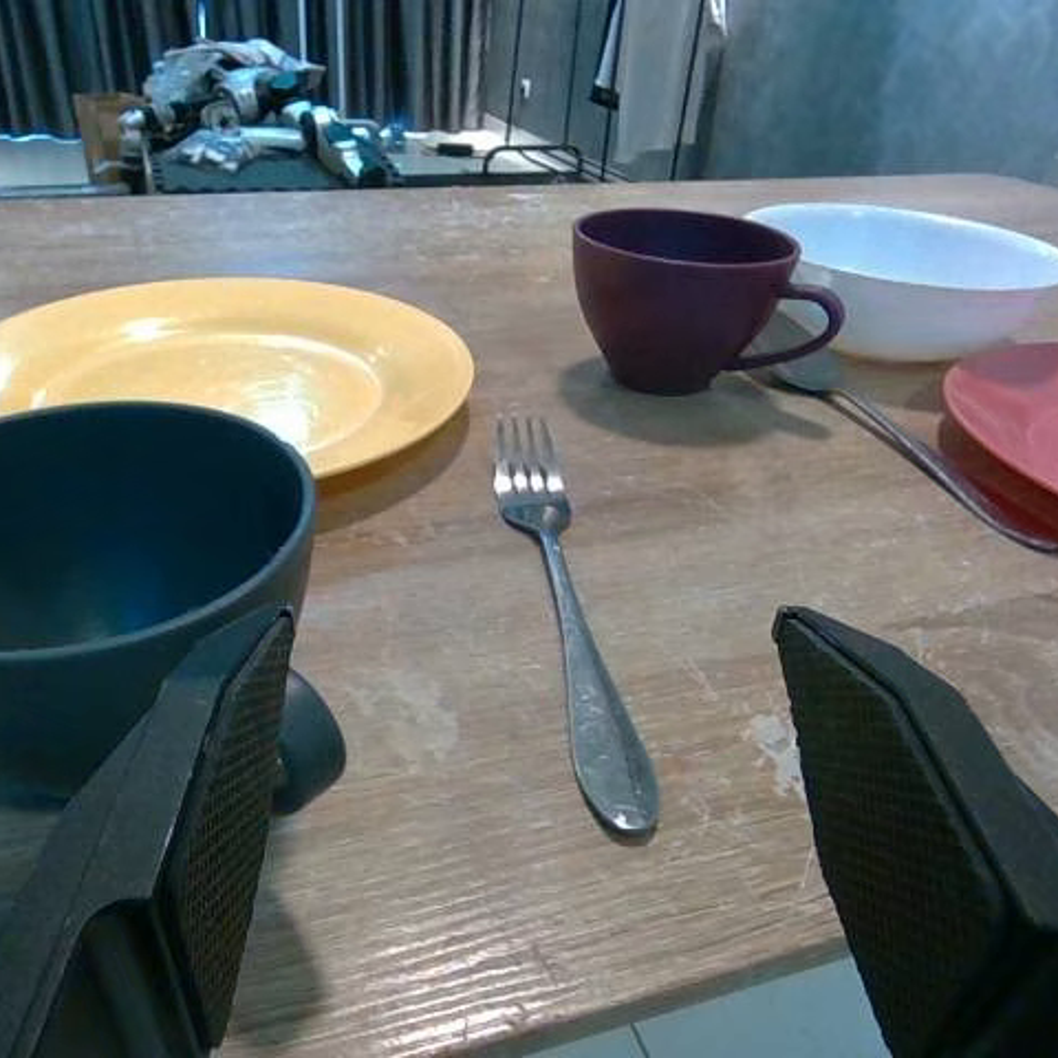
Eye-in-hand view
Prompt: Suppose the robot wants the red plate seen at (x=1048, y=406) dead centre in its view. Should it rotate the camera right or left?
Response: Right

Prompt: Would the test x < width / 2 evaluate to true for the red plate seen at (x=1048, y=406)?
Response: No

